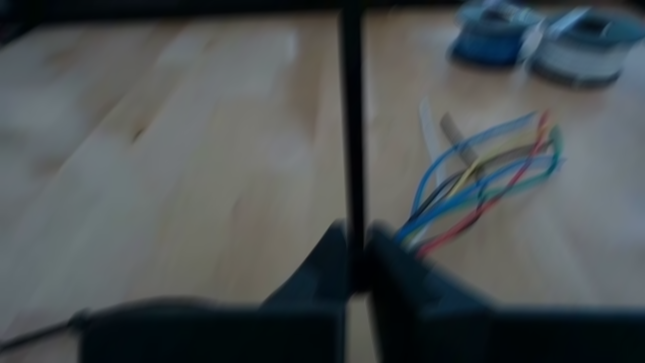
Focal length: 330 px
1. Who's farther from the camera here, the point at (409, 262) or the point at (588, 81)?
point at (588, 81)
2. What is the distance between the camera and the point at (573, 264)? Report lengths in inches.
7.3
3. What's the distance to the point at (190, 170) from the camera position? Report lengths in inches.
10.0
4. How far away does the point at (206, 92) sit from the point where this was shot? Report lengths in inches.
13.0
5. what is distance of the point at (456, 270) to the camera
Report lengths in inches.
7.3
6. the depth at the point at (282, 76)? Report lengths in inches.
13.6
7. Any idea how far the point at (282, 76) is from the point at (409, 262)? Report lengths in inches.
12.1
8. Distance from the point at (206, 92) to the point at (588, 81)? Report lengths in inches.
15.0
